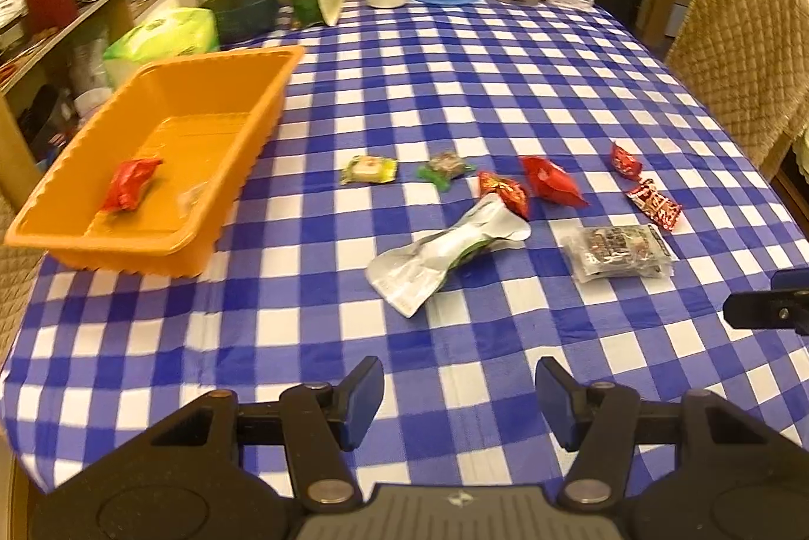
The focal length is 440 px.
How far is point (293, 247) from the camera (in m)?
0.307
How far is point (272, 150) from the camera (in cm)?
37.6
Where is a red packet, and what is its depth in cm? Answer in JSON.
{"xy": [130, 184], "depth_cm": 30.2}
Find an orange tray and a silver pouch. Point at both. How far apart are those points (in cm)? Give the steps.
Orange tray: pixel (259, 113), depth ~ 30.3 cm
Silver pouch: pixel (448, 254), depth ~ 29.0 cm
Gap in the image plane ~ 18.3 cm
Depth gap = 30.3 - 29.0 = 1.3 cm
Distance = sqrt(gap in the image plane**2 + depth gap**2) = sqrt(18.3**2 + 1.3**2) = 18.3 cm
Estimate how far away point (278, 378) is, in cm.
24.4
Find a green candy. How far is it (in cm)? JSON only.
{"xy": [446, 167], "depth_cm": 35.6}
